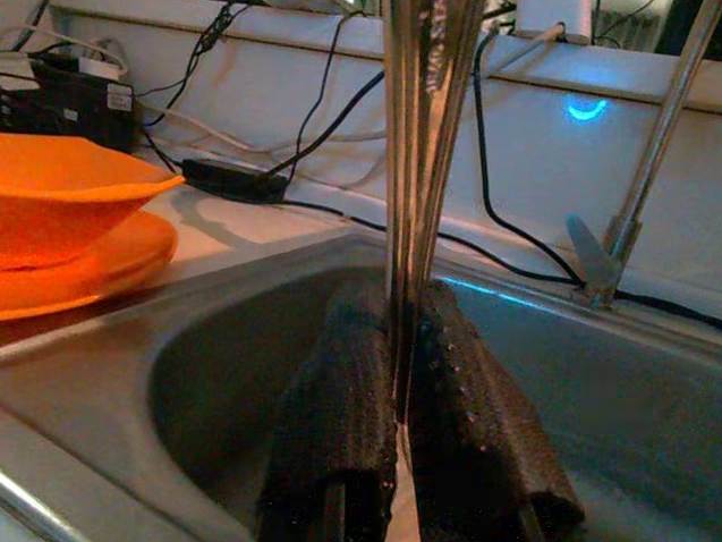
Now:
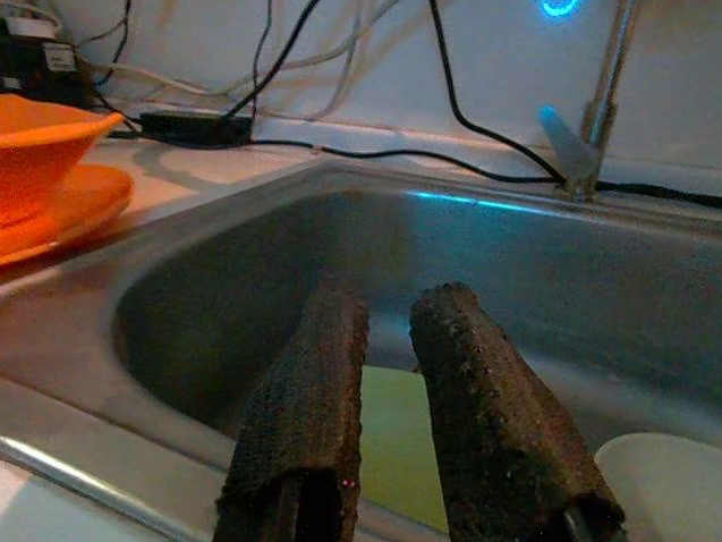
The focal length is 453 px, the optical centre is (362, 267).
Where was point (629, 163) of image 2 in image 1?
[647, 277]
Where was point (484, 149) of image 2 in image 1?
[508, 242]
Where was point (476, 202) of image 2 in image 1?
[497, 294]
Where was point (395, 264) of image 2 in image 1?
hidden
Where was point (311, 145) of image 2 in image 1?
[341, 213]
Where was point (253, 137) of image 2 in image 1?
[286, 197]
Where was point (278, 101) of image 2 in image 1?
[315, 166]
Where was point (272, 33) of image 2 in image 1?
[321, 106]
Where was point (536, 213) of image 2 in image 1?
[555, 314]
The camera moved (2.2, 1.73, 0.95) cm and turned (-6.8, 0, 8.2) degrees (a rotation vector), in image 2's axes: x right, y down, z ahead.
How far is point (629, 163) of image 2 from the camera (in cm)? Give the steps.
Same point in image 1: (647, 277)
Lens distortion: small
Corrected for the turn = (647, 277) rotated by (6.8, 0, -8.2) degrees = (644, 182)
Parallax in y = 182 - 163 = 19 px
Pixels from centre = 182 - 267 = -85 px
Depth = (focal length × move down - pixels from centre × move ahead) / parallax = (453 × 1.73 - (-85) × 0.95) / 19 = (783.69 - (-80.75)) / 19 = 864.44 / 19 = 45.5 cm
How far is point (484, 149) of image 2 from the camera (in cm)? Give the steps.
Same point in image 1: (508, 242)
Lens distortion: small
Corrected for the turn = (508, 242) rotated by (6.8, 0, -8.2) degrees = (501, 167)
Parallax in y = 167 - 149 = 18 px
Pixels from centre = 167 - 267 = -100 px
Depth = (focal length × move down - pixels from centre × move ahead) / parallax = (453 × 1.73 - (-100) × 0.95) / 18 = (783.69 - (-95)) / 18 = 878.69 / 18 = 48.8 cm
